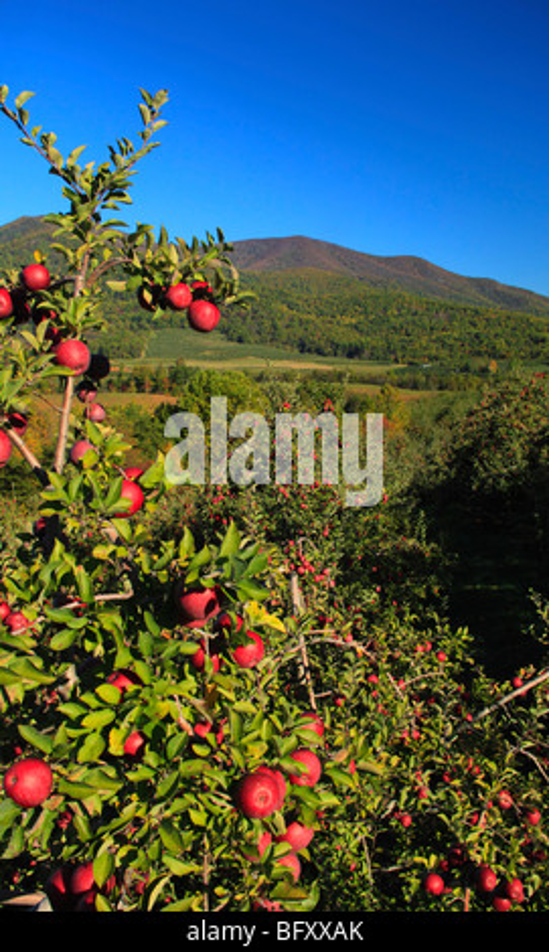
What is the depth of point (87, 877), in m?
1.372
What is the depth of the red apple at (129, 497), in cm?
161.2
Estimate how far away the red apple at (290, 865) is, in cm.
156.7
